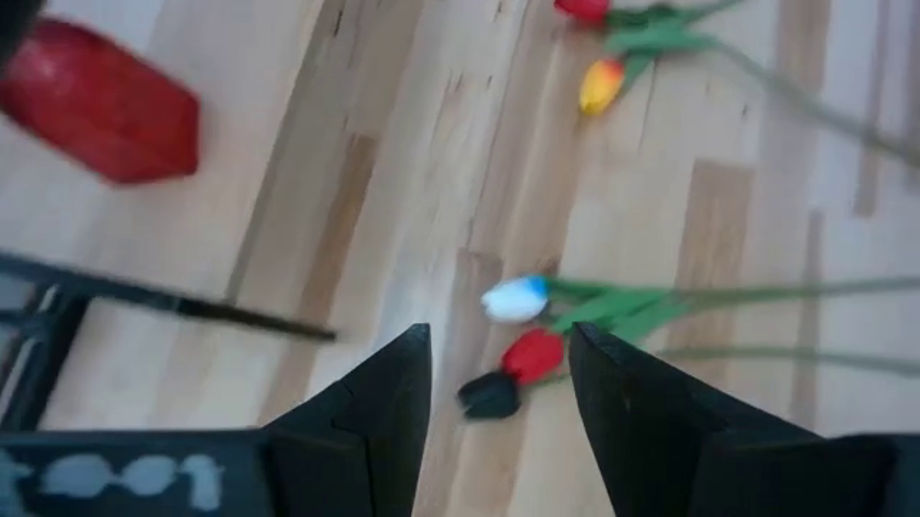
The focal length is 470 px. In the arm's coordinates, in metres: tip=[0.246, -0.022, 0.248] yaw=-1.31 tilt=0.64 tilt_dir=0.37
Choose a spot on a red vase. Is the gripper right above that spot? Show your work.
Red vase: pixel (88, 98)
Spot straight below the gripper: (505, 381)
Offset right in the picture: about -0.185 m
Offset up in the picture: about 0.120 m
Picture right, in the arm's axes = (cos(yaw), sin(yaw)) = (cos(-1.31), sin(-1.31)) = (0.258, -0.966)
Picture up, in the arm's axes = (-sin(yaw), cos(yaw)) = (0.966, 0.258)
Move = offset right * picture right + offset up * picture up = -0.185 * (0.258, -0.966) + 0.120 * (0.966, 0.258) = (0.068, 0.210) m
Target = tip + move = (0.246, -0.022) + (0.068, 0.210) = (0.314, 0.188) m
Distance to move = sqrt(0.068^2 + 0.210^2) = 0.221 m
Lined up (within 0.02 m)? 0.221 >= 0.02, so no
